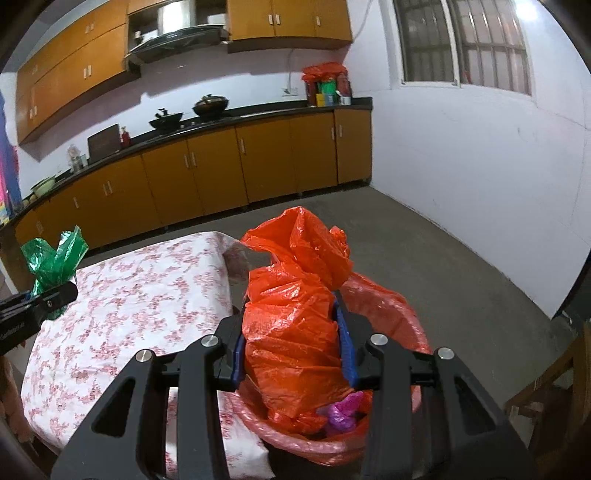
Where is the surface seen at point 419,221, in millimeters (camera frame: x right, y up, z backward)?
(902, 136, -1476)

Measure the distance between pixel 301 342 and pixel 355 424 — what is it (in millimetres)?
345

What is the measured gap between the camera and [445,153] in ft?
3.78

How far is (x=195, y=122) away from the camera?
5.268ft

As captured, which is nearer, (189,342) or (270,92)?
(189,342)

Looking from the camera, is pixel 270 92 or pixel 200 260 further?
pixel 270 92

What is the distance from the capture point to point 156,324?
0.32 m

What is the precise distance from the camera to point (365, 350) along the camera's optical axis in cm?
7.3

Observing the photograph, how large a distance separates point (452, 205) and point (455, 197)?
0.215 ft

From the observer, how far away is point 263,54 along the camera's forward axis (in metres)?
1.65

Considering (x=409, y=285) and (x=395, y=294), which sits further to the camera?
(x=409, y=285)

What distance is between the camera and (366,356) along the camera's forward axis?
70mm

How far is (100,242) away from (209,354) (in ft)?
7.34

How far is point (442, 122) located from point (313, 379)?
158.4cm

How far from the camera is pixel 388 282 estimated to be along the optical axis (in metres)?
1.02

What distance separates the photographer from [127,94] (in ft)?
4.60

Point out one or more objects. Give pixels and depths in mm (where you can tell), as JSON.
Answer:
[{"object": "wooden chair", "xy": [554, 388]}, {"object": "barred window", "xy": [462, 41]}, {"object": "crumpled orange plastic bag", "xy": [296, 295], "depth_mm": 99}]

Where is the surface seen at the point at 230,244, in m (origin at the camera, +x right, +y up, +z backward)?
(-0.188, -0.013, -0.645)
